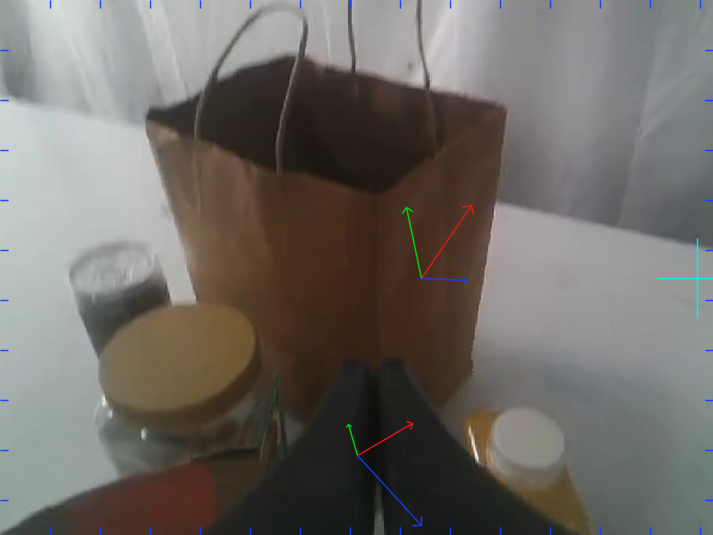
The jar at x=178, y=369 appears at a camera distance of 35.3 centimetres.
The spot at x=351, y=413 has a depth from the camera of 9.1 centimetres.
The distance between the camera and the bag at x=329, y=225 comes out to 33.6 centimetres.
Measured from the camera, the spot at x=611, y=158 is 77.3 centimetres away.
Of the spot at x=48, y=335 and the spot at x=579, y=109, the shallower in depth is the spot at x=48, y=335.
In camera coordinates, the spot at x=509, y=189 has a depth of 86.6 centimetres.
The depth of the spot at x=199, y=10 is 98.0 centimetres.
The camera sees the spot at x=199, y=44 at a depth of 102.1 centimetres.
